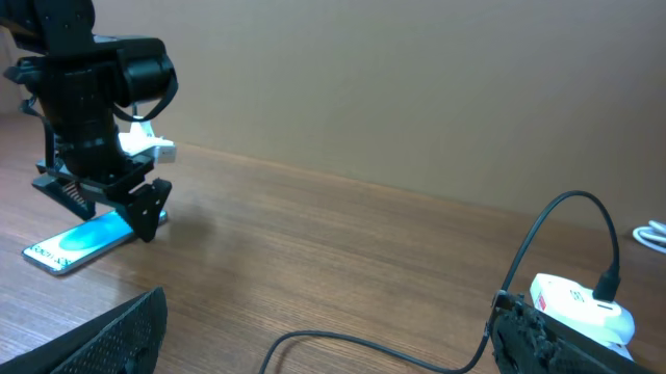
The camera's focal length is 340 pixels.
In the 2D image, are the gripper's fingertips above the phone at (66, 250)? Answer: no
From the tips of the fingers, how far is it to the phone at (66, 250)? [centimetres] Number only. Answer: 40.6
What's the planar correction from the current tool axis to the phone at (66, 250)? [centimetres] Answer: left 29.6, down 14.9
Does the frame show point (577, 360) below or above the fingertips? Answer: below
